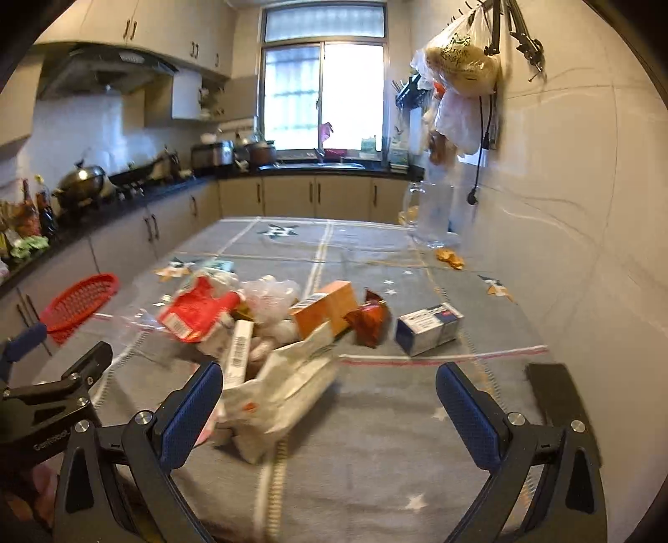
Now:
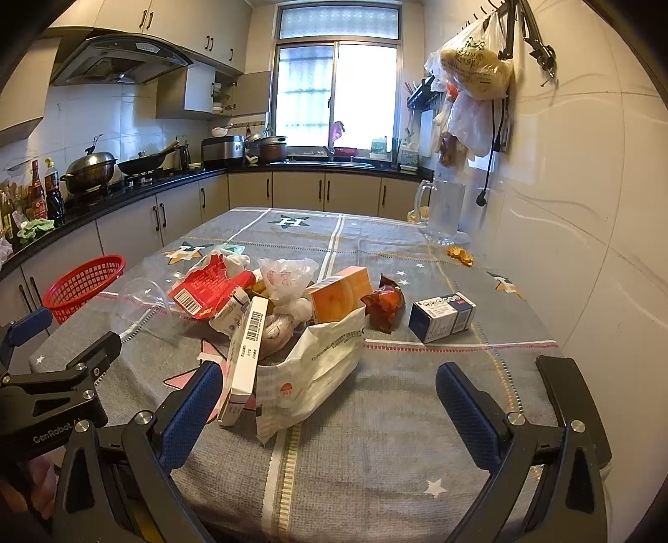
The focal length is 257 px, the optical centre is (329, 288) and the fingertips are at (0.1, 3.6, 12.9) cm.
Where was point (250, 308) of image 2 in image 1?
[235, 333]
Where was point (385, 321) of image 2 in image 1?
[370, 336]
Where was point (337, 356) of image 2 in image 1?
[310, 374]
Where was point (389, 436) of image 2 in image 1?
[372, 453]
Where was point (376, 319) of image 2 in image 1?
[362, 334]
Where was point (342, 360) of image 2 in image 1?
[314, 377]
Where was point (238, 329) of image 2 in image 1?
[225, 352]
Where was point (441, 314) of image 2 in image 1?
[426, 328]
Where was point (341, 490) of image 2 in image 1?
[325, 506]
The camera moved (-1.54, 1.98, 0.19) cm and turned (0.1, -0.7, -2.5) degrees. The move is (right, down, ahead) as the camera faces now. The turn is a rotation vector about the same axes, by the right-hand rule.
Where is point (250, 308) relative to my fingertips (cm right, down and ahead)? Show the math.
Match in image 1: (235, 333)
Lens distortion: too large to triangulate
Depth by eye: about 22.2 cm
Right of the camera: about -7.0 cm
Down from the camera: about 1.8 cm
Offset = (right, down, depth) - fingertips = (-7.0, 1.8, 22.2) - (0.1, 3.6, 12.9) = (-7.1, -1.8, 9.3) cm
Between the fingers? no
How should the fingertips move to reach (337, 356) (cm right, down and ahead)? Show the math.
Match in image 1: (310, 374)
Lens distortion: too large to triangulate
Depth by eye: about 19.6 cm
Right of the camera = (x - centre x) * depth / focal length = (337 - 329) * 19.6 / 257 = 0.6 cm
Down from the camera = (y - centre y) * depth / focal length = (356 - 288) * 19.6 / 257 = 5.2 cm
Offset = (right, down, depth) - fingertips = (0.6, 5.2, 19.6) - (0.1, 3.6, 12.9) = (0.5, 1.6, 6.7) cm
Between the fingers? no
